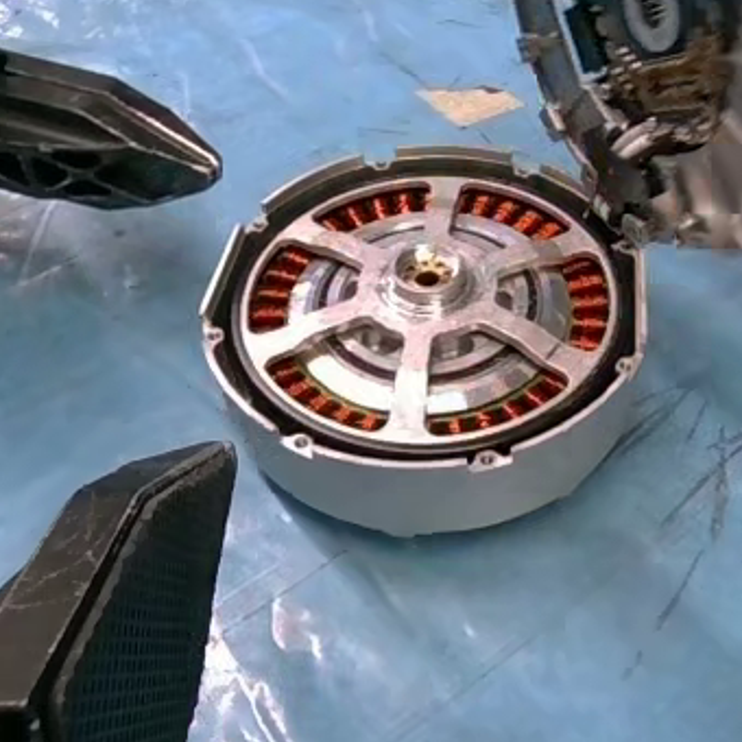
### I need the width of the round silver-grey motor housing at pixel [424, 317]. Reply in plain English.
Width-wise, the round silver-grey motor housing at pixel [424, 317] comes in at 0.088 m.

